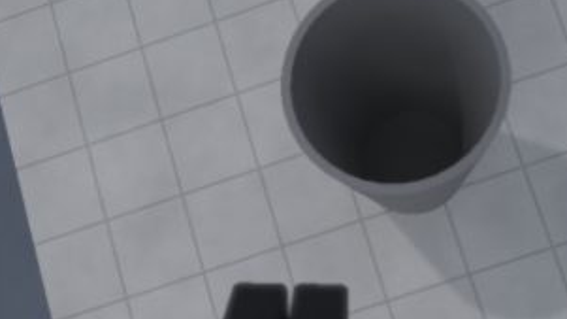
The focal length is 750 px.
1. For alignment with the cup, what lateral step should the arm take (m)? Format: JSON Count right as positive.
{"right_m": 0.023}
2. The surface at x=19, y=91 sideways from the fingers: how far (m)? Format: JSON Use signs: + is right.
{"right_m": -0.153}
3. Please tell me the depth of the cup as seen from the camera. Use m. Format: JSON
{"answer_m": 0.301}
4. Find the depth of the surface at x=19, y=91. Use m. Format: JSON
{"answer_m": 0.353}
